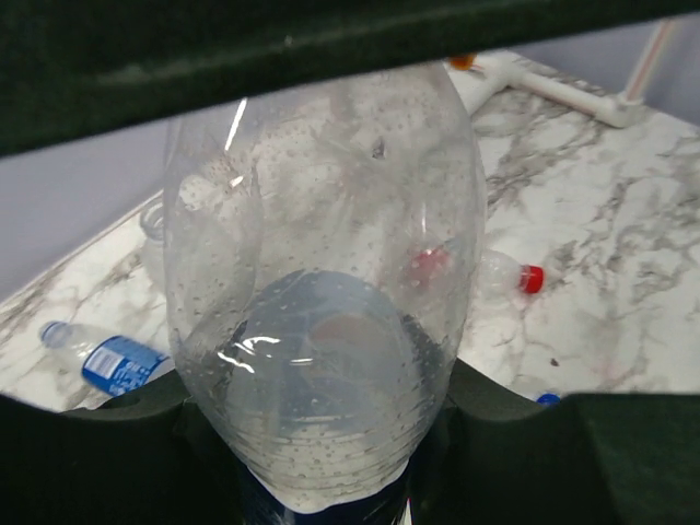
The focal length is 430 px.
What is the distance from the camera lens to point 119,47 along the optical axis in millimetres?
33

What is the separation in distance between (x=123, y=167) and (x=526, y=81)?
0.633m

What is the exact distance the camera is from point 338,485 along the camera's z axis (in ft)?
0.191

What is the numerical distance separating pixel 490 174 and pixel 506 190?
3.7 cm

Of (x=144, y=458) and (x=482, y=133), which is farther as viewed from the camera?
(x=482, y=133)

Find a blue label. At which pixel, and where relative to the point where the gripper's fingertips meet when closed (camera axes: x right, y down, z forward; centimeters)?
(109, 361), offset (-25.4, 8.1, 30.6)

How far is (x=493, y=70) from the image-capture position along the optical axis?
702 millimetres

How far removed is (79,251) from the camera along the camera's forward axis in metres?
0.615

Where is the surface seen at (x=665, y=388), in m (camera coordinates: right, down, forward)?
(0.321, 0.125, 0.436)

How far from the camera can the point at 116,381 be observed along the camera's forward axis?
0.445m

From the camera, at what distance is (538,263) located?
1.736 feet

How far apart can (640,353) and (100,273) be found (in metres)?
0.679

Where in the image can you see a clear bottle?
[328, 295]

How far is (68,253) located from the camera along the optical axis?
0.617 meters

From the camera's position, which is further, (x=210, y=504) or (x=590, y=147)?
(x=590, y=147)

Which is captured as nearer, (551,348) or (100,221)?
(551,348)

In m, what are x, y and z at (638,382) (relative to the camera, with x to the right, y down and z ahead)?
(0.297, 0.119, 0.442)

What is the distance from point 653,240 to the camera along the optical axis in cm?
53.1

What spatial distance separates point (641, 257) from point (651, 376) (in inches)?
6.04
